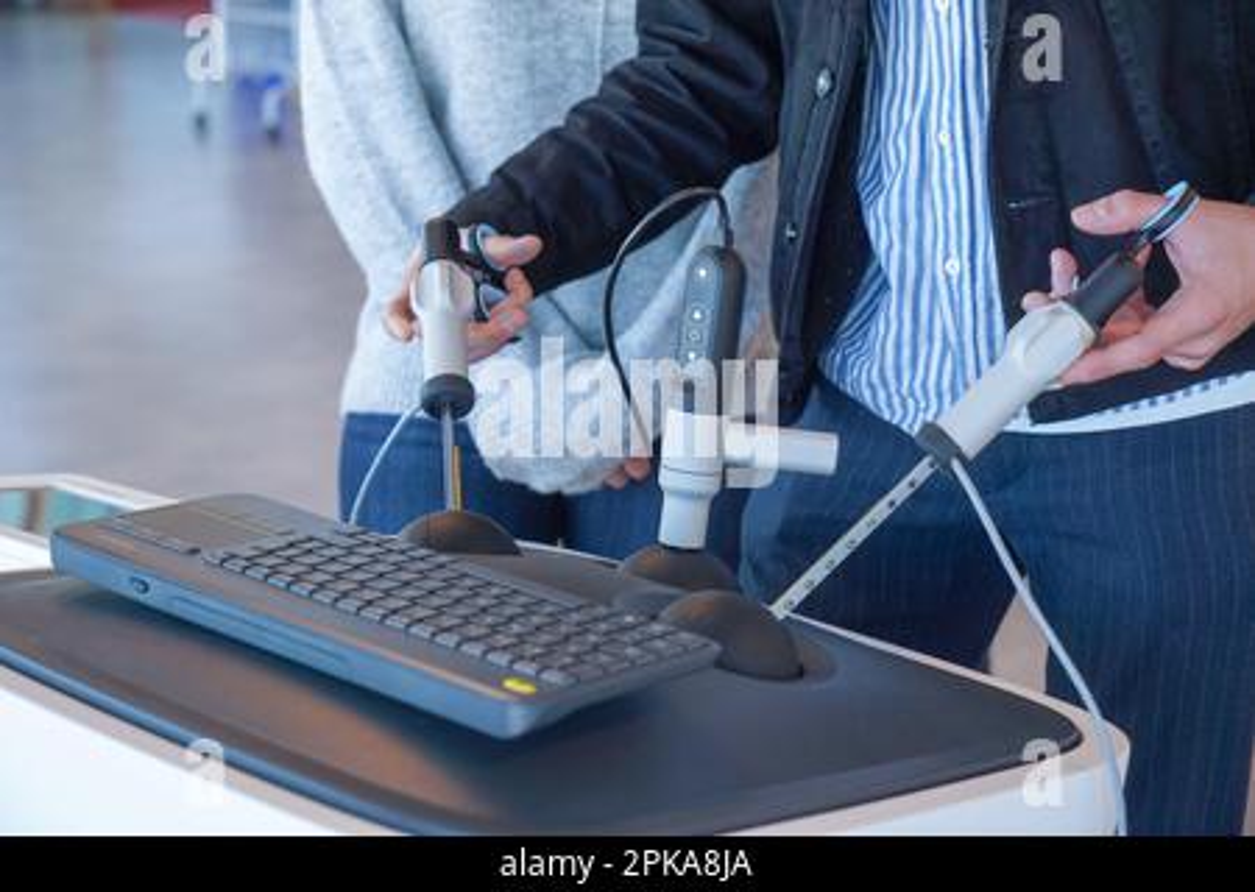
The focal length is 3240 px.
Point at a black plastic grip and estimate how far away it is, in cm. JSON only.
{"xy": [1108, 288], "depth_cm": 163.0}
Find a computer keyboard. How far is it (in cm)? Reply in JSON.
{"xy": [383, 609], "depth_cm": 153.5}
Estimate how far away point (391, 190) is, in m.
2.381
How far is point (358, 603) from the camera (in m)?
1.543
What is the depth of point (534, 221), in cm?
191.8
